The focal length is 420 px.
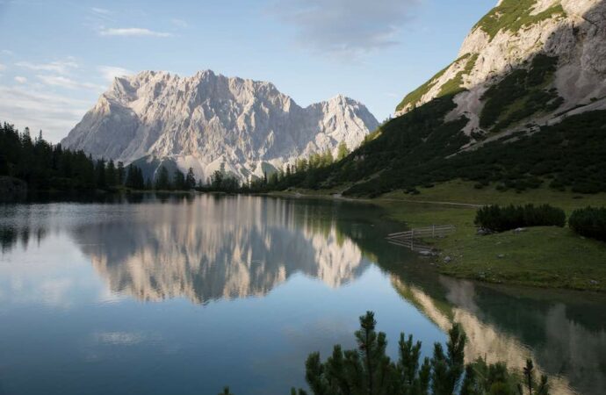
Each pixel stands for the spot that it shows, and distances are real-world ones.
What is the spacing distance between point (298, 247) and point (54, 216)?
4357cm

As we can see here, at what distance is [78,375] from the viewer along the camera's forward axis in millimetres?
14352

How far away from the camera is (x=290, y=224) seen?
6366 cm

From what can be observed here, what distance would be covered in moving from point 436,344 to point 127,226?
52.8m

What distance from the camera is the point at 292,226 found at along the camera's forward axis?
6041cm

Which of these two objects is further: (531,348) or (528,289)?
(528,289)

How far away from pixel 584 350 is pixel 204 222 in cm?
5306

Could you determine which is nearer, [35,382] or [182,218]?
[35,382]

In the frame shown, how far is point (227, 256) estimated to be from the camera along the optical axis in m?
37.0

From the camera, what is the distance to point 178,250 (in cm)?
3859

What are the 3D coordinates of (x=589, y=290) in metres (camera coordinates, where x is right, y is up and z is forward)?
(17.13, -5.53, 24.81)

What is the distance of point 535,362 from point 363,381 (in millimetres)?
11343

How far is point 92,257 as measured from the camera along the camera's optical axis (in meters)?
34.7

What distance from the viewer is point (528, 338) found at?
18.2m

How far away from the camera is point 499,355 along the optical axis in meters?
16.3

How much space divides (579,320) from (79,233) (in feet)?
156

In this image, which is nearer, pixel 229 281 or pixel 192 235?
pixel 229 281

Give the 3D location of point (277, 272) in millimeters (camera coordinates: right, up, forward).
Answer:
(-1997, -5789, 32031)

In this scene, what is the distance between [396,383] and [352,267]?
87.9ft

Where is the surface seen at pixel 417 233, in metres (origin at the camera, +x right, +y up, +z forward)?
(13.20, -4.10, 47.84)

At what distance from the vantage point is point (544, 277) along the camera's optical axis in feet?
87.3

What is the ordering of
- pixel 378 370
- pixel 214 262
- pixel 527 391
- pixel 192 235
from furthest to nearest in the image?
1. pixel 192 235
2. pixel 214 262
3. pixel 527 391
4. pixel 378 370

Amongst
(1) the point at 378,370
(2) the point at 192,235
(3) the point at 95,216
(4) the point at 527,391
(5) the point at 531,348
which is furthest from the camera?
(3) the point at 95,216
